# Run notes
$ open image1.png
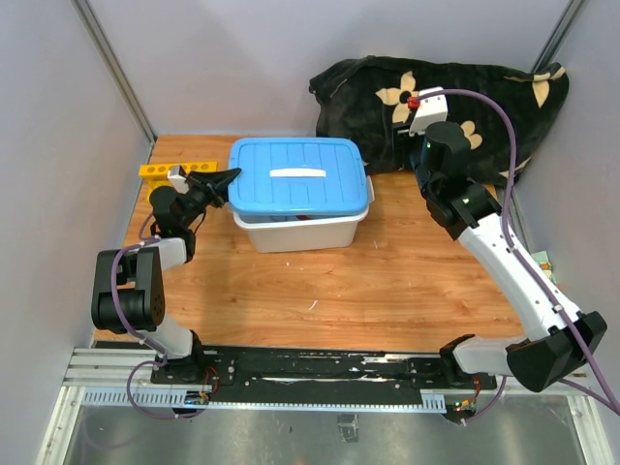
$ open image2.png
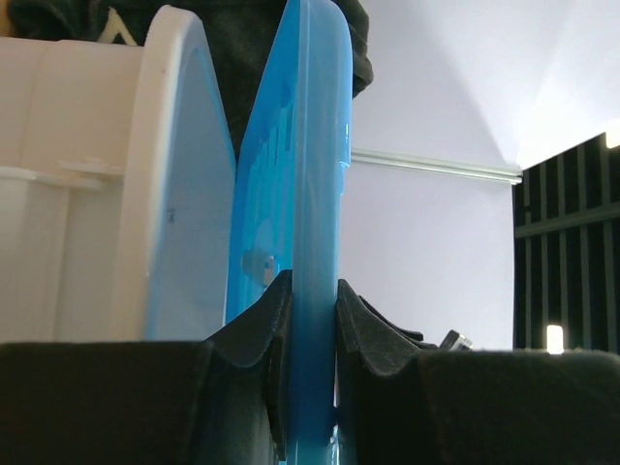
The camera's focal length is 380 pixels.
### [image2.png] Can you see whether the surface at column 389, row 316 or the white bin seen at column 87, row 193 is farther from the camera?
surface at column 389, row 316

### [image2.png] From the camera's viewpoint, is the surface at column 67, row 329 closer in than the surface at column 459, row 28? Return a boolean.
true

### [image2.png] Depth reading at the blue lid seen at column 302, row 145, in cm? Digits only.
11.8

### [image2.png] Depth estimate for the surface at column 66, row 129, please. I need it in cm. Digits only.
11.8

